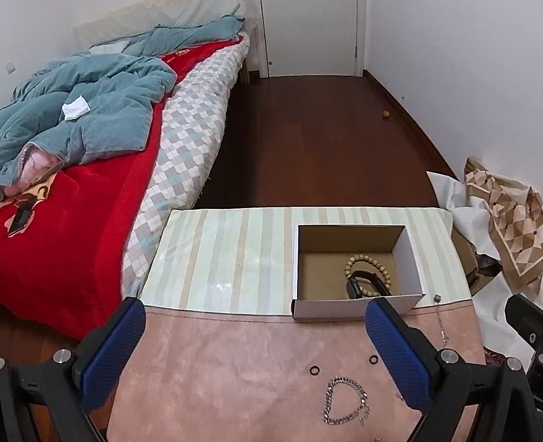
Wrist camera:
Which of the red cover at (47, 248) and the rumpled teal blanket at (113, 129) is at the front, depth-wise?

The red cover

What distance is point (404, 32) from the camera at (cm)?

123.6 cm

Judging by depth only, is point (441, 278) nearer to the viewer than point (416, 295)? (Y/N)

N

